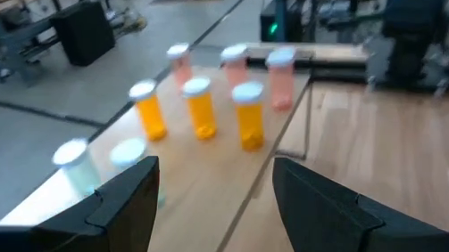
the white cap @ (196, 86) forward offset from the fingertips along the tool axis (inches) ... 7.0
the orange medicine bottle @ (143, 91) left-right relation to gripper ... left
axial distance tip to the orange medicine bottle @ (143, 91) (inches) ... 7.3
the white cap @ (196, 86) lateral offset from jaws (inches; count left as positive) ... 0.4
